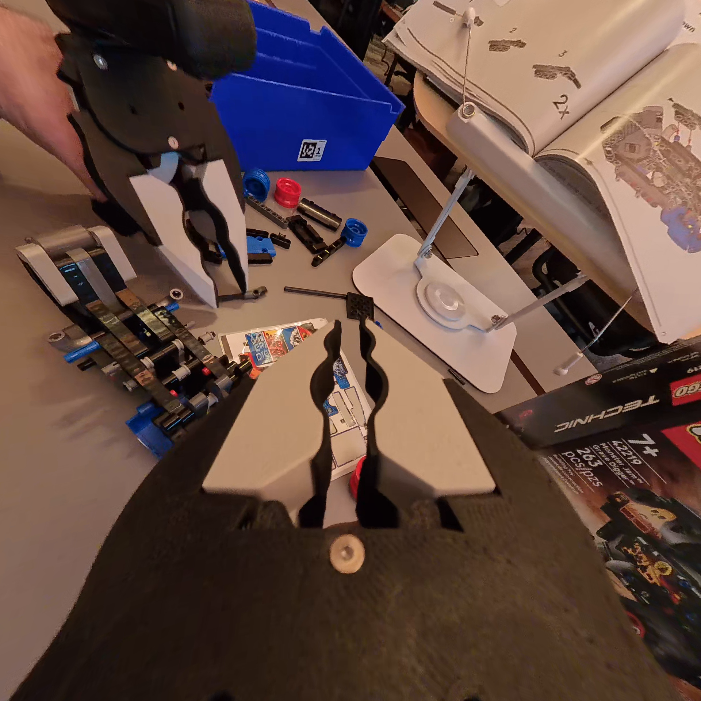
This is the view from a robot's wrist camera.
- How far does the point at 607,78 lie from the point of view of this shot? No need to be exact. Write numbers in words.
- eight inches
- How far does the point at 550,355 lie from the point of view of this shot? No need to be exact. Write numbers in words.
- seventeen inches
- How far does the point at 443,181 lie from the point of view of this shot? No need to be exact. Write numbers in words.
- eighty-eight inches
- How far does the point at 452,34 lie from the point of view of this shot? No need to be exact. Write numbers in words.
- ten inches
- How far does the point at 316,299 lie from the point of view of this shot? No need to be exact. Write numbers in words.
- twelve inches
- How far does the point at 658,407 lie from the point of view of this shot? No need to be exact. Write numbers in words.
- six inches
